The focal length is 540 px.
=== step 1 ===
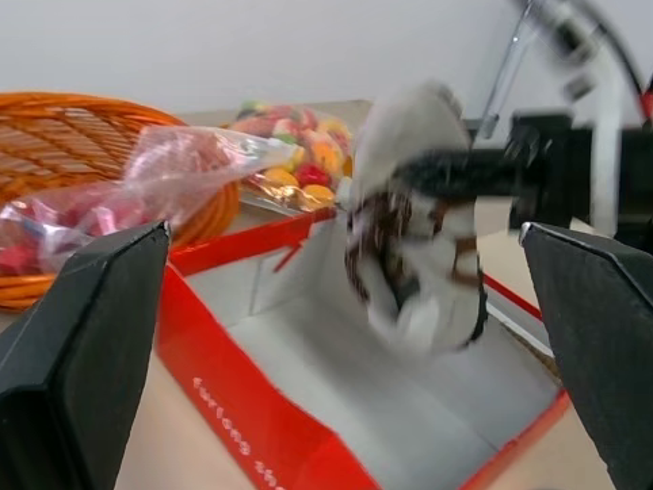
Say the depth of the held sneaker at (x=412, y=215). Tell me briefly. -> Somewhere near 10.8 inches.
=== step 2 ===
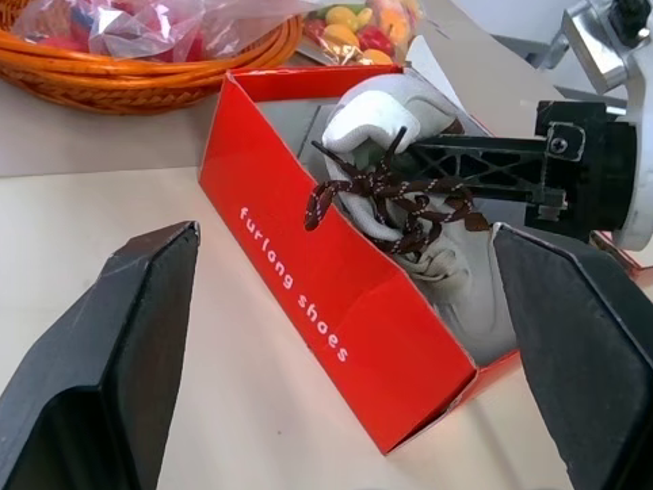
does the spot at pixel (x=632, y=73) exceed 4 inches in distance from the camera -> yes
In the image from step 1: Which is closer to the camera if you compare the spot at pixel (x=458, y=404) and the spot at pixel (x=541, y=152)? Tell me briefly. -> The spot at pixel (x=541, y=152) sits closer.
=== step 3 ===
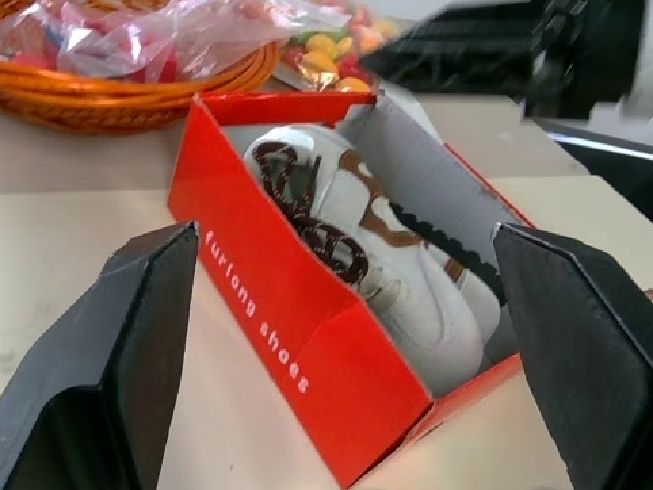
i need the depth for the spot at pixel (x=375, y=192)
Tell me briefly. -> Estimated at 10.3 inches.
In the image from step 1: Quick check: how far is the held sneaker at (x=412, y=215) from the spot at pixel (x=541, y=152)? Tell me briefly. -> Somewhere around 2.8 inches.
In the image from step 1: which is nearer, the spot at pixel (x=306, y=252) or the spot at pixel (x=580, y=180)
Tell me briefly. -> The spot at pixel (x=580, y=180) is closer to the camera.
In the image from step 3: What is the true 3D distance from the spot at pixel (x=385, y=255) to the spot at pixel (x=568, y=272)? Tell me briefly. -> Approximately 6.3 inches.
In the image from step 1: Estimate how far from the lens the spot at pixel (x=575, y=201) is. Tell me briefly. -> Depth: 9.1 inches.
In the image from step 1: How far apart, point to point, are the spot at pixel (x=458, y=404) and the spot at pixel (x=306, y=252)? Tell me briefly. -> Roughly 5.6 inches in a straight line.
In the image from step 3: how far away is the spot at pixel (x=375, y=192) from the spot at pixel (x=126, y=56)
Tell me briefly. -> Roughly 6.2 inches in a straight line.
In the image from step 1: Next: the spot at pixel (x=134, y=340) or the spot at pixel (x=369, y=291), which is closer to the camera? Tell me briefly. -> The spot at pixel (x=134, y=340), it seems.
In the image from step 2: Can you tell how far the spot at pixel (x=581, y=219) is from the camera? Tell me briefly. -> 8.1 inches, roughly.
